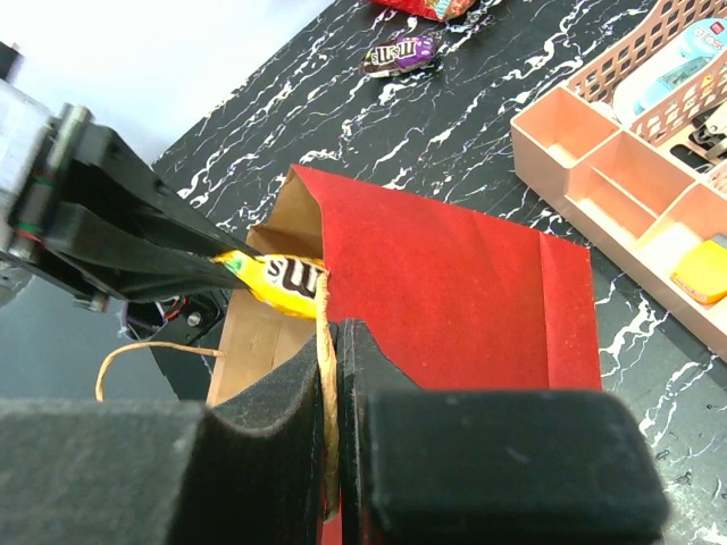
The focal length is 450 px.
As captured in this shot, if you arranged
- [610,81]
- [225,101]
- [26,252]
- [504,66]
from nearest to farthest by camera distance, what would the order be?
1. [26,252]
2. [610,81]
3. [504,66]
4. [225,101]

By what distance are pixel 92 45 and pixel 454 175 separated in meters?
0.557

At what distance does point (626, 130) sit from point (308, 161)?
400mm

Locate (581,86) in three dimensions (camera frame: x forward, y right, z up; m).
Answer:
(0.458, 0.224, 0.197)

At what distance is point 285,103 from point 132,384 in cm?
47.3

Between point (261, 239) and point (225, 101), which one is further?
point (225, 101)

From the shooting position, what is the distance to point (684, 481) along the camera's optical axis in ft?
1.166

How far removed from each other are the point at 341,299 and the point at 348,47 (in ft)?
2.097

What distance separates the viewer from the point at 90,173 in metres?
0.210

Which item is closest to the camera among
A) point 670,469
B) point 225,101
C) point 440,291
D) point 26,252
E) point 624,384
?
point 26,252

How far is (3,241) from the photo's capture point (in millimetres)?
191

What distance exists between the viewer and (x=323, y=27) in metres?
0.756

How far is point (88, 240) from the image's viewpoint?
200mm

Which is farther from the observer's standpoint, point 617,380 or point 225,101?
point 225,101

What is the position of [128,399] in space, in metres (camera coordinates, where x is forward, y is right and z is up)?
(0.582, -0.309, -0.161)

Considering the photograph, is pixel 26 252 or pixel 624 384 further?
pixel 624 384

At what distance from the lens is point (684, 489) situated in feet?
1.160

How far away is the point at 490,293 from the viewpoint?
0.283m

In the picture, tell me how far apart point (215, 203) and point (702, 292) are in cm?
60.3

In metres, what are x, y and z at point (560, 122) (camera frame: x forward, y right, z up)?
(0.473, 0.209, 0.165)

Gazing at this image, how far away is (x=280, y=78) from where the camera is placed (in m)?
0.741

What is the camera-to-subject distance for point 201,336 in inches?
23.08

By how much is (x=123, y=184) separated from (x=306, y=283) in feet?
0.376
